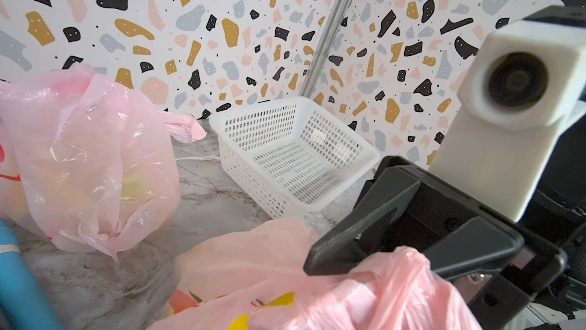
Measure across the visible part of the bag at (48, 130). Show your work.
Actual span ~ 19.2 cm
Edge pixels: (5, 219), (82, 64)
Span in pixels = sqrt((82 - 5)**2 + (219 - 64)**2) = 173 px
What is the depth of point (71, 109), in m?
0.27
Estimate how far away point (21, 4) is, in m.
0.34
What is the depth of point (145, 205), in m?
0.31
